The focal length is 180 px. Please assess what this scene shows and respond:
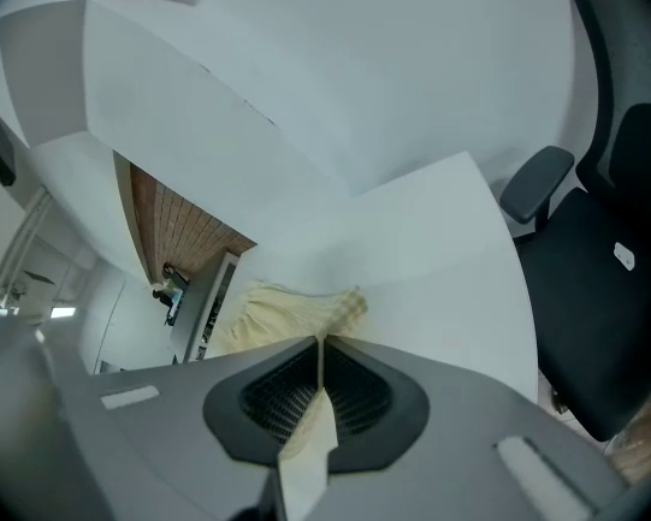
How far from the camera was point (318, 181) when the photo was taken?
0.334 meters

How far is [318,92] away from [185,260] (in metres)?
2.003

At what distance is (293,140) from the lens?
0.869 ft

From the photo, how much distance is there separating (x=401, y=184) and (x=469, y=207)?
0.426 ft

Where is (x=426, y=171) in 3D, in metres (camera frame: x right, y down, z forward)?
(0.173, -0.149, 0.264)

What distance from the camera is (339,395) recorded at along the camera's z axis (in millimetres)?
93

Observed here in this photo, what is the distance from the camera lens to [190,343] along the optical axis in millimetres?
893

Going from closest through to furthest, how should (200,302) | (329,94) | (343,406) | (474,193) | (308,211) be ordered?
(343,406) → (474,193) → (329,94) → (308,211) → (200,302)

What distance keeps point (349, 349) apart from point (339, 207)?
342 millimetres

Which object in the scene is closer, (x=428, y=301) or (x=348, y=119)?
(x=428, y=301)

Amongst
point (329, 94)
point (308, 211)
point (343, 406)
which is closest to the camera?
point (343, 406)

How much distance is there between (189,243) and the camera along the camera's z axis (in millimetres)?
1211

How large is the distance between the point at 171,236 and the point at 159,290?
3161 mm

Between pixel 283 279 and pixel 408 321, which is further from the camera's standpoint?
pixel 283 279

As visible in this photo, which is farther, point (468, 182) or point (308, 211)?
point (308, 211)

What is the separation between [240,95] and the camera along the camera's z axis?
7.77 inches

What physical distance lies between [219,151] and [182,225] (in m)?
0.986

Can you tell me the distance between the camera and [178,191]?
42.9cm

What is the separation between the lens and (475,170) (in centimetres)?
20.4

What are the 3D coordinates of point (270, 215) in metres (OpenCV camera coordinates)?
(-0.148, -0.118, 0.462)

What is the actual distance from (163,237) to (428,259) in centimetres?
182.1

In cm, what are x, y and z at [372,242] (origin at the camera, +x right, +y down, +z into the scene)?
(7.7, -2.9, 29.2)

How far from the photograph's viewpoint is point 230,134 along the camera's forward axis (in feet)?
0.851
